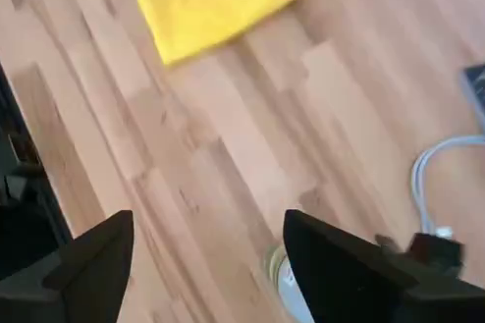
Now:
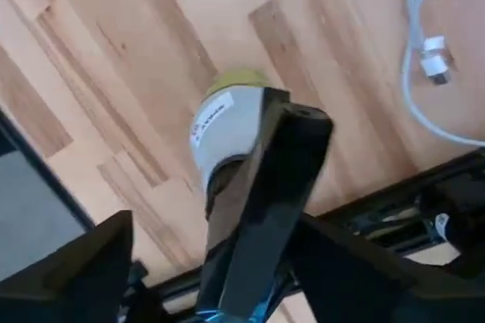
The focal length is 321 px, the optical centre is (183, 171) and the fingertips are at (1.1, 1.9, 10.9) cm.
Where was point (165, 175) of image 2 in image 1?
out of view
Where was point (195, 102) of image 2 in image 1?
[254, 263]
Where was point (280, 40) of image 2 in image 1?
[323, 217]
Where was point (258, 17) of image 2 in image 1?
[306, 197]
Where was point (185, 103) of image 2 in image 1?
[244, 262]
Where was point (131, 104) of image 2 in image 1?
[197, 259]
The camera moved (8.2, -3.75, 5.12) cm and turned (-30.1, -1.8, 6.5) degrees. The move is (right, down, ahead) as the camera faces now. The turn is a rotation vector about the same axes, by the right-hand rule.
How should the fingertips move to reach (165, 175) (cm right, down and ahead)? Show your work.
In image 1: out of view, so can't triangulate
Estimated depth ≈ 36.1 cm
Right of the camera = (x - centre x) × depth / focal length = (165 - 183) × 36.1 / 321 = -2.0 cm
Down from the camera = (y - centre y) × depth / focal length = (175 - 171) × 36.1 / 321 = 0.4 cm
From the fingertips = (right, down, depth) - fingertips = (-2.0, 0.4, 36.1) - (1.1, 1.9, 10.9) = (-3.1, -1.5, 25.2) cm
Is that point where the fingertips would close? no
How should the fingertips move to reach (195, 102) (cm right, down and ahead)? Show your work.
In image 1: (254, 263)
Lens distortion: small
Without the rotation = (254, 263) rotated by (30.1, 1.8, -6.5) degrees = (265, 81)
Parallax in x = 265 - 195 = 70 px
Pixels from centre = 265 - 183 = 82 px
Depth = (focal length × move right - pixels from centre × move ahead) / parallax = (321 × 8.2 - 82 × 5.12) / 70 = (2632.2 - 419.84) / 70 = 2212.36 / 70 = 31.6 cm
Right of the camera = (x - centre x) × depth / focal length = (195 - 183) × 31.6 / 321 = 1.2 cm
Down from the camera = (y - centre y) × depth / focal length = (102 - 171) × 31.6 / 321 = -6.8 cm
From the fingertips = (right, down, depth) - fingertips = (1.2, -6.8, 31.6) - (1.1, 1.9, 10.9) = (0.1, -8.7, 20.7) cm
Is that point where the fingertips would close? no
